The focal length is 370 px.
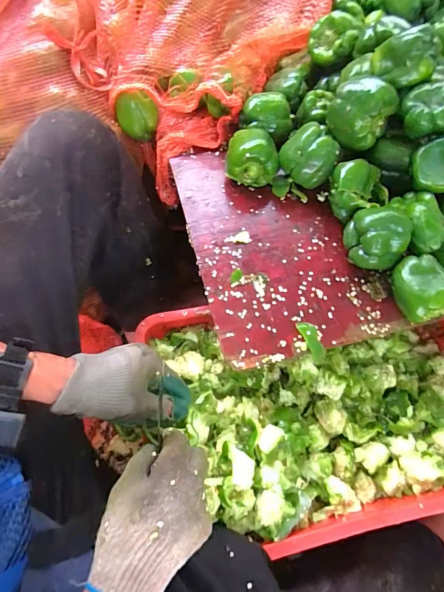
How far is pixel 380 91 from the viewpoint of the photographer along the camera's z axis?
0.490 meters

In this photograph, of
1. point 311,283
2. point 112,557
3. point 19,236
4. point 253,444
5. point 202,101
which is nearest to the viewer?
point 112,557

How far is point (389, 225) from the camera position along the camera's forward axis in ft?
1.577

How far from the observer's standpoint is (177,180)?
1.954 feet

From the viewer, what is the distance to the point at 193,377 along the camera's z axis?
1.801 ft

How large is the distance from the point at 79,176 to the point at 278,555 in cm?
52.2

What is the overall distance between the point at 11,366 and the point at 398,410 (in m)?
0.537

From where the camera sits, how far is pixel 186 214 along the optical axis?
22.20 inches

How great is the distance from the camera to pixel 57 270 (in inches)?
17.51

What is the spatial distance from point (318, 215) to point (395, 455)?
379mm

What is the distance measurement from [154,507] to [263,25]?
756 millimetres

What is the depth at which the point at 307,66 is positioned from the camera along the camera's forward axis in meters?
0.633

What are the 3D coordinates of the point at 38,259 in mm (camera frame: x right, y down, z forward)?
(-219, -43, 435)

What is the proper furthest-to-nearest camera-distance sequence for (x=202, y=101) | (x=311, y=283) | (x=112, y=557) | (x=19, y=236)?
(x=202, y=101)
(x=311, y=283)
(x=19, y=236)
(x=112, y=557)

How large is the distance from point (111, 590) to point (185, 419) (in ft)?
0.577

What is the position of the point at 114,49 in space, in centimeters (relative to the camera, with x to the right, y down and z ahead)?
(-17.7, -40.7, 60.2)

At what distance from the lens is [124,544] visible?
1.051 ft

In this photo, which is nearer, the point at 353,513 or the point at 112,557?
the point at 112,557

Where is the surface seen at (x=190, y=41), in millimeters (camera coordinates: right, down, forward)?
(-52, -422, 607)

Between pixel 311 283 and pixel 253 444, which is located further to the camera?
pixel 311 283

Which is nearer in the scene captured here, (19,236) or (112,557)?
(112,557)

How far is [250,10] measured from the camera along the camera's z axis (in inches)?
25.63

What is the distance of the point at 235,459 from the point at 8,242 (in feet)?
1.238
